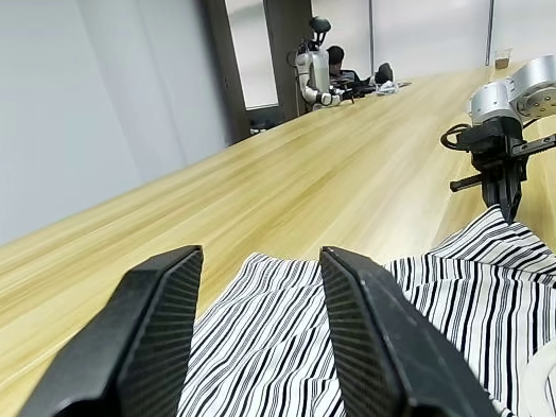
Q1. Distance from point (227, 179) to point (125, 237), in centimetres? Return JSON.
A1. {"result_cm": 38.1}

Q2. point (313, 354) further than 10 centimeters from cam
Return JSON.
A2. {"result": true}

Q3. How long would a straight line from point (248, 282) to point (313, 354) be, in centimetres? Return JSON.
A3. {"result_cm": 16.0}

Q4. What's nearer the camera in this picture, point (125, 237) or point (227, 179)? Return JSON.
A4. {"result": "point (125, 237)"}

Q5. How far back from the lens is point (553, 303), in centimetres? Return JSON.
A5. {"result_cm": 31.5}

